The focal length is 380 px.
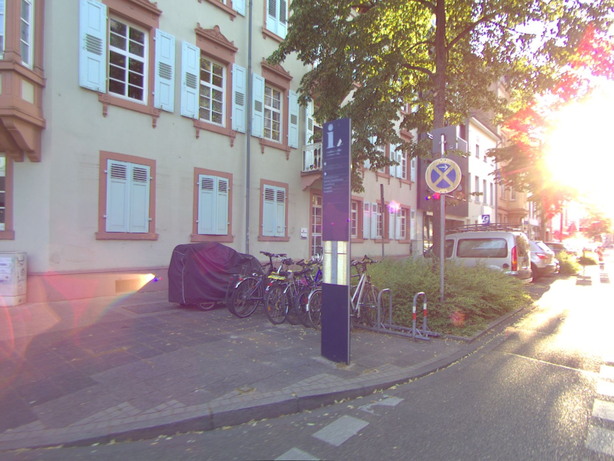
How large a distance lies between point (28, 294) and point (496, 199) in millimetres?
36531

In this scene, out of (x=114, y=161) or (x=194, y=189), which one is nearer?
(x=114, y=161)

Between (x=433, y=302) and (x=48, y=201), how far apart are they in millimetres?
7801

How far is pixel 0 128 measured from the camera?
7051 mm

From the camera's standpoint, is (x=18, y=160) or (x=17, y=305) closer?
(x=17, y=305)

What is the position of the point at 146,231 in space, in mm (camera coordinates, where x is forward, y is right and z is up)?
(9244, -3999, -22)

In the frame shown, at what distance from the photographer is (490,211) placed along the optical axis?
34052mm

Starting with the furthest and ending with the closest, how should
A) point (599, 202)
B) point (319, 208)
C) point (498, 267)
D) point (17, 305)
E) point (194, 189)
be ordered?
point (599, 202)
point (194, 189)
point (498, 267)
point (17, 305)
point (319, 208)

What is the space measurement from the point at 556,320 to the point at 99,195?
9.80 meters

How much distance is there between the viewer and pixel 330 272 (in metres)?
4.58

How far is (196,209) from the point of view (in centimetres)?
1037

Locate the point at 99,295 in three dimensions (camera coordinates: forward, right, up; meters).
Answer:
(8.26, -4.65, -1.39)

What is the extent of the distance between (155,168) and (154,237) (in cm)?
168

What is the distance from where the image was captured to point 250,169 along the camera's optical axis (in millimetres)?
11922

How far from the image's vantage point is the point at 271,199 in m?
12.6

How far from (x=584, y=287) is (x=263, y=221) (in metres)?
10.5

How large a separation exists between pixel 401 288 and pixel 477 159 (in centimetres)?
2746

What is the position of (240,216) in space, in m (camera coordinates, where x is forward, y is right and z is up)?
(11.64, -2.08, 0.43)

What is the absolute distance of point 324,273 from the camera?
4.63 meters

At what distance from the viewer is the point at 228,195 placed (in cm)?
1131

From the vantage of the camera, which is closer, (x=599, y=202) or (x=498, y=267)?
(x=498, y=267)

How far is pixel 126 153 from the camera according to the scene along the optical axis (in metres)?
8.86

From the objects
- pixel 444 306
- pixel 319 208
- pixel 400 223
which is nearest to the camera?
pixel 319 208
